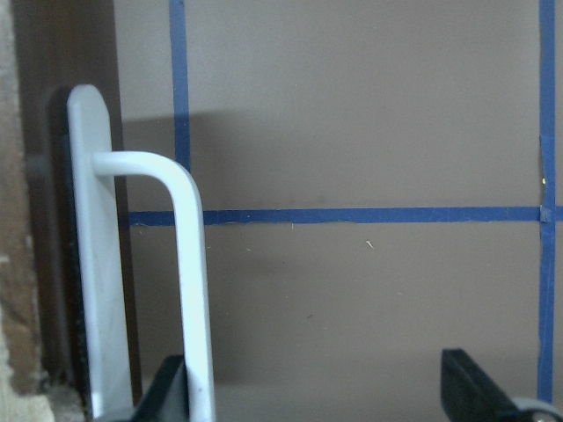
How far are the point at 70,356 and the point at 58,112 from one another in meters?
0.07

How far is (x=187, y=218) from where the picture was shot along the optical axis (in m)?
0.14

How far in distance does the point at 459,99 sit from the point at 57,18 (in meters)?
0.23

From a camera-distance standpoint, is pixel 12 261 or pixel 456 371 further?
pixel 456 371

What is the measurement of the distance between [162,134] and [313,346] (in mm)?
177

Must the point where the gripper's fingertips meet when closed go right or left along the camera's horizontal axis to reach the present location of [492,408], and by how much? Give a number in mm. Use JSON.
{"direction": "right", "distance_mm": 45}

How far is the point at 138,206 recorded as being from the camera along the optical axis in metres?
0.28

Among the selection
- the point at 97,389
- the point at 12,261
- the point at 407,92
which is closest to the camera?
the point at 12,261

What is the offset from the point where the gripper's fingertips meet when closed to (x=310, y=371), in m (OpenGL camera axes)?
(0.005, -0.052, -0.118)

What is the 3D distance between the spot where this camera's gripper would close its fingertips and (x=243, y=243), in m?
0.13

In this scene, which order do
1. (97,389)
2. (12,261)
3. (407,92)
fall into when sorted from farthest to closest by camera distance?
1. (407,92)
2. (97,389)
3. (12,261)

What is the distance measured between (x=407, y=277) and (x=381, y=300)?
23 millimetres

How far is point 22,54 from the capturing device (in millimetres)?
108

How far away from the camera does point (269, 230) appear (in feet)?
0.90

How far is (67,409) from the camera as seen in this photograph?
11.3 centimetres

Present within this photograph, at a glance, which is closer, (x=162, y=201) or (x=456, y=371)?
(x=456, y=371)

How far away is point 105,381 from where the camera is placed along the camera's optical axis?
0.13 metres

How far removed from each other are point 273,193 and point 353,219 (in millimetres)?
56

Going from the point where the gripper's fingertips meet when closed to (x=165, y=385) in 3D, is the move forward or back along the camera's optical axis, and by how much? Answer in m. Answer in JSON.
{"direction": "back", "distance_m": 0.038}

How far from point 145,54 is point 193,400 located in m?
0.22

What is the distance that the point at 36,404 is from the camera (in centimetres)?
10.7

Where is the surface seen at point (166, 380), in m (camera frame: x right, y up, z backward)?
(-0.037, -0.053, -0.124)

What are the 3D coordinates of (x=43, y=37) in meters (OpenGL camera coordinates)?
(-0.071, 0.050, -0.119)

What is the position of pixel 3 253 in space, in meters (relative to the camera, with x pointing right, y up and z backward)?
(-0.073, -0.012, -0.104)

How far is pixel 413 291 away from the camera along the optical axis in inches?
10.75

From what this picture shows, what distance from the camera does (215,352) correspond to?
0.28 metres
